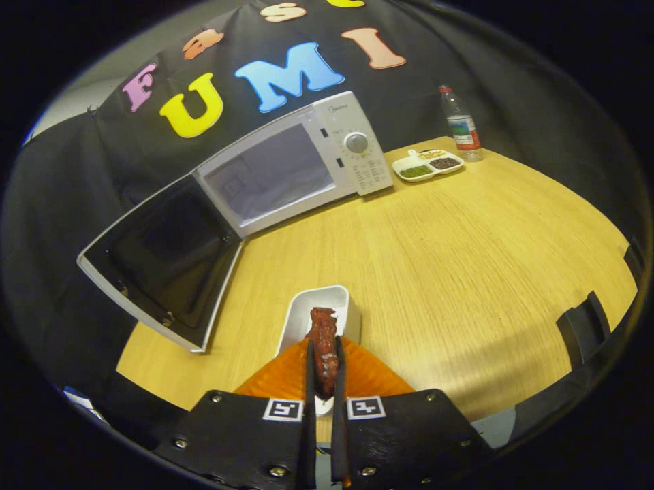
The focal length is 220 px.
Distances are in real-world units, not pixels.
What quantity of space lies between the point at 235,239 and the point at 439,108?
0.875 meters

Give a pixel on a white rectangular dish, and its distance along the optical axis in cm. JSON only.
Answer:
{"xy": [299, 320], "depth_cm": 23.9}

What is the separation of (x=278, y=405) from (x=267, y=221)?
0.493 metres

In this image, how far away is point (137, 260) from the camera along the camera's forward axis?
22.8 centimetres

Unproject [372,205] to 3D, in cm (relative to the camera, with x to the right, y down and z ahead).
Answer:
(8.8, -8.8, 42.3)

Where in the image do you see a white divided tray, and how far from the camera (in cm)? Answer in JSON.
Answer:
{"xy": [428, 165], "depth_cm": 44.2}

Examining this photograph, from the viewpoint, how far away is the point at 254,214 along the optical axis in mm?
534

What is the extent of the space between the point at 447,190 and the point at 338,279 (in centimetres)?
26.6

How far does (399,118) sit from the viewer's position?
66.4 centimetres

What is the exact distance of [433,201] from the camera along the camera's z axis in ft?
1.138

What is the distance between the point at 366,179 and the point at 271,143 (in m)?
0.206

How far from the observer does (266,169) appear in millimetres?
442

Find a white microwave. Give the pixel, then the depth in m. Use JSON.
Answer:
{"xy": [298, 163], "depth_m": 0.434}

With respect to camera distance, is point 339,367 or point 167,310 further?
point 167,310

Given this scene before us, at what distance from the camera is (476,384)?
0.392 ft

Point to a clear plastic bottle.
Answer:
[460, 124]

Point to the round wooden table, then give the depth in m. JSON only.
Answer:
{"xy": [462, 272], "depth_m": 0.218}

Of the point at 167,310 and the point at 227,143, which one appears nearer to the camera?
the point at 167,310

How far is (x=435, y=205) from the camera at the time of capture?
0.335 metres

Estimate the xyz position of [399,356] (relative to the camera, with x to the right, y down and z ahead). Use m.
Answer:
(0.069, 0.121, 0.179)

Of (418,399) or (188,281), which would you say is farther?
(188,281)

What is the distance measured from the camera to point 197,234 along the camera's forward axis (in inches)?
15.10
